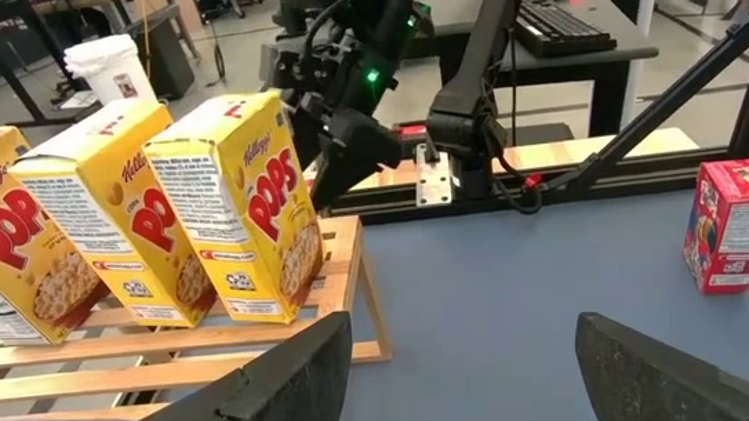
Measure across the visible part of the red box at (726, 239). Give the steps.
True span ≈ 13.3 cm
Edges: (715, 292), (743, 160)
Span in the image = √((743 − 715)² + (292 − 160)²) = 135 px
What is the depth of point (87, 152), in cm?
21.6
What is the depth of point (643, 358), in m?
0.08
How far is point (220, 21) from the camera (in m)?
5.28
